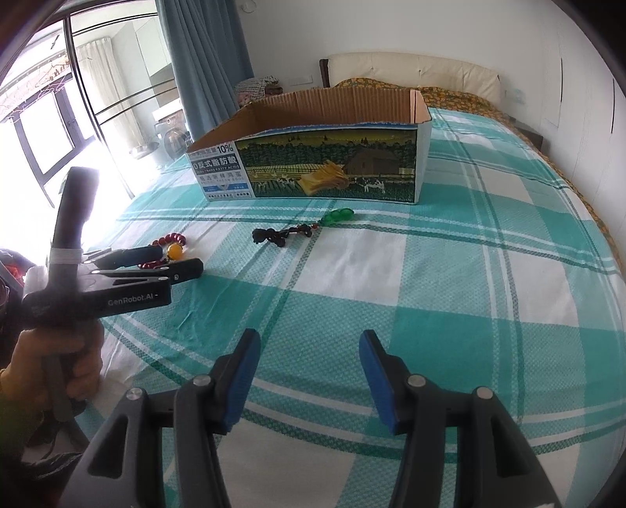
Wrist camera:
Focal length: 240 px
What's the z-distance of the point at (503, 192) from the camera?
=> Its depth is about 8.5 in.
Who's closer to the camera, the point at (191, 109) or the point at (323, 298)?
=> I'd say the point at (323, 298).
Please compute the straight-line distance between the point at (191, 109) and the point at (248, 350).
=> They're about 78.1 in apart.
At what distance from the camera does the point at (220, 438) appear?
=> The point at (220, 438) sits about 4.5 in away.
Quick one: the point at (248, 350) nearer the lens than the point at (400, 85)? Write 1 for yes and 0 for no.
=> 1
